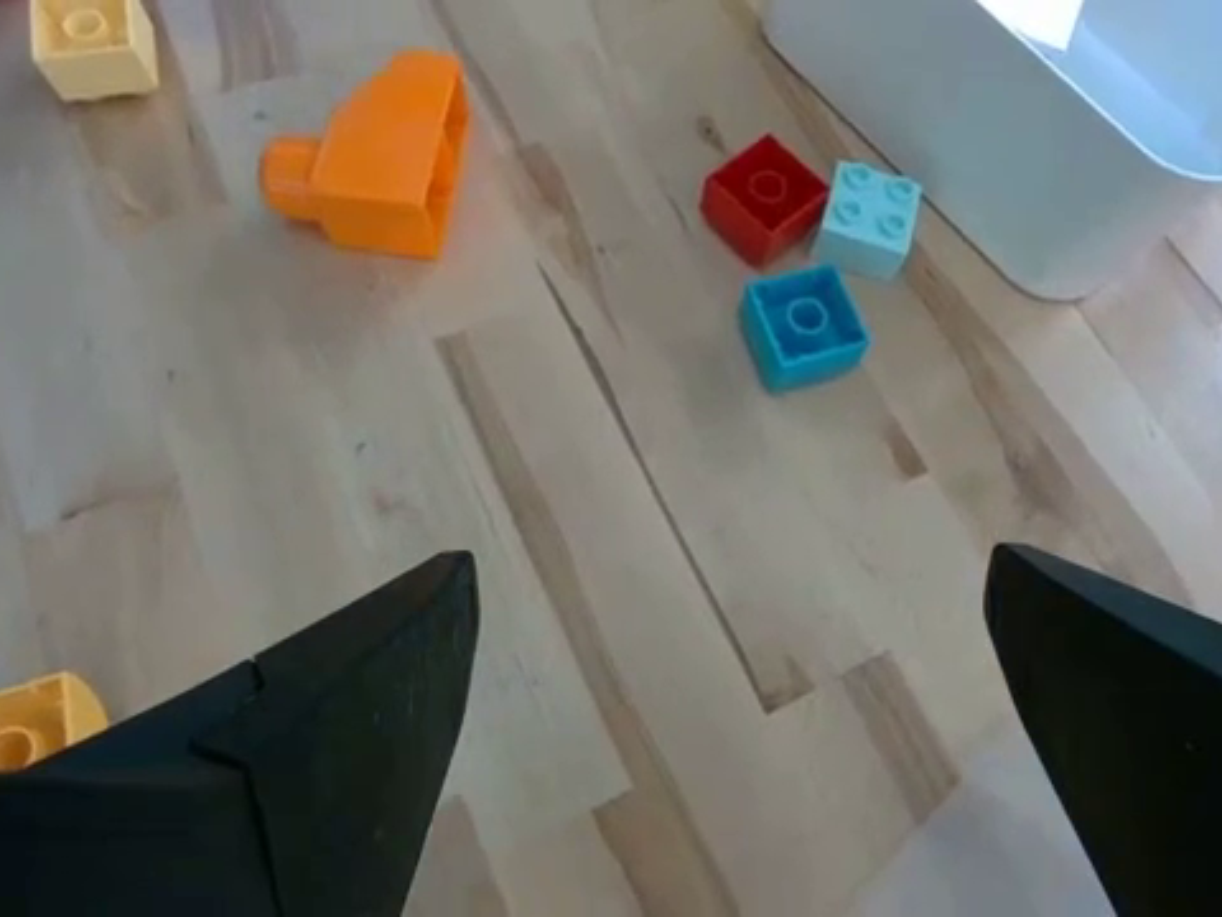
the light blue block @ (874,217) width estimate:
0.031 m
real distance the orange brick @ (372,159) to the white tray @ (1085,141):
0.219 m
the red block @ (765,197) width estimate:
0.039 m
